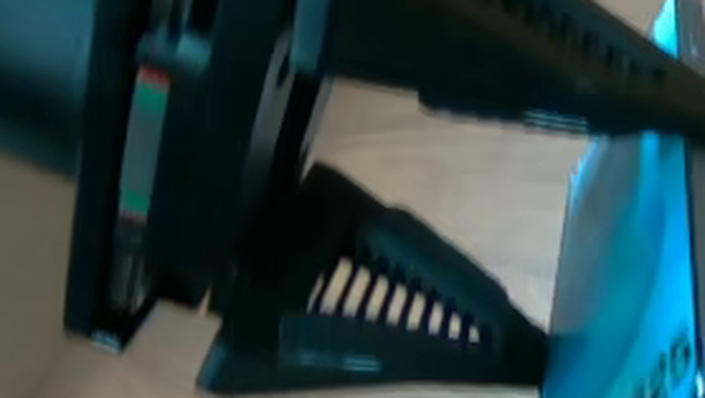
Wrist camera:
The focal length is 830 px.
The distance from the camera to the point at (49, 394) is 804 mm.
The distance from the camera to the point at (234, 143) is 134 mm.
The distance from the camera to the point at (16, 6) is 143 mm.
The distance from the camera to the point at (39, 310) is 804 mm.
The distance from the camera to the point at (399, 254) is 197 mm.
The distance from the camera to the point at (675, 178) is 133 mm.
